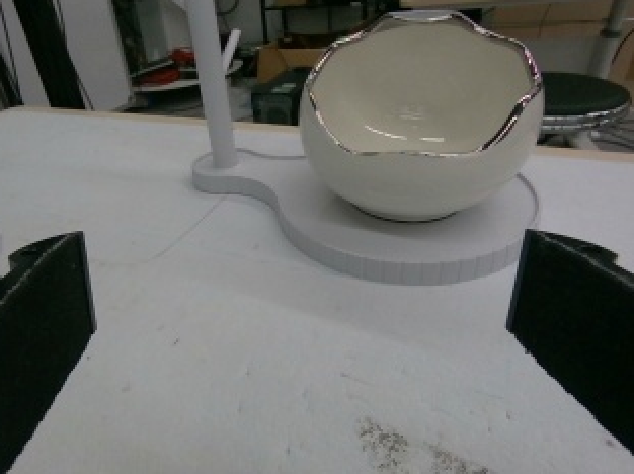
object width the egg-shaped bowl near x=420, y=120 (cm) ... 13.3
